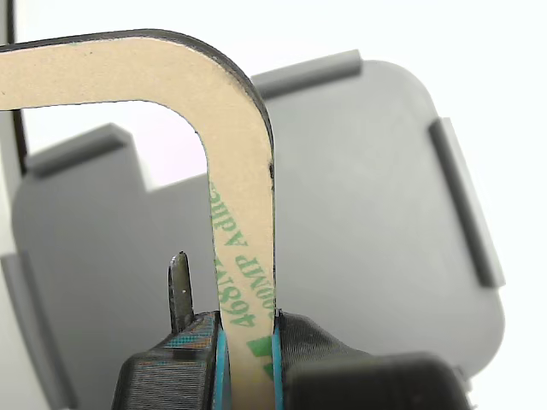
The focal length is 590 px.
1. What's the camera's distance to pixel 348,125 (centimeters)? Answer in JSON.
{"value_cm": 30.0}
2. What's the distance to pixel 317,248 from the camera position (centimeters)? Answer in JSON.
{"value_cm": 29.8}
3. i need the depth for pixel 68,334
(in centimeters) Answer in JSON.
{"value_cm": 30.5}
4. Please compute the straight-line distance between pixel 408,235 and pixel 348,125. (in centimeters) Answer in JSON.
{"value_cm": 6.4}
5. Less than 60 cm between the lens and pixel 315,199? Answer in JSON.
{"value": true}
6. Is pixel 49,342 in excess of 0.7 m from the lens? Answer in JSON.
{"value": false}
